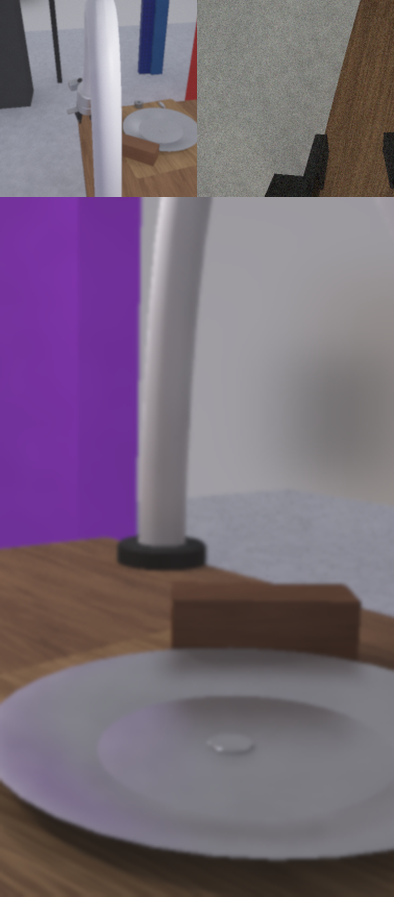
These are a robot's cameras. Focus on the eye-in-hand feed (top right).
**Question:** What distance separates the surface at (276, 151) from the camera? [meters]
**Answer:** 0.875 meters

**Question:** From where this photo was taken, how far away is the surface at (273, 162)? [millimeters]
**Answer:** 876 millimeters

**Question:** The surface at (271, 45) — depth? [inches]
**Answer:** 36.1 inches

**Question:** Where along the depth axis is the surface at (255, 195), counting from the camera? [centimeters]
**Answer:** 89.4 centimeters

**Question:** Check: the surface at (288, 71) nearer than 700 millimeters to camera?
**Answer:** no

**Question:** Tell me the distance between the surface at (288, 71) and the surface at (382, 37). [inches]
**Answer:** 29.1 inches

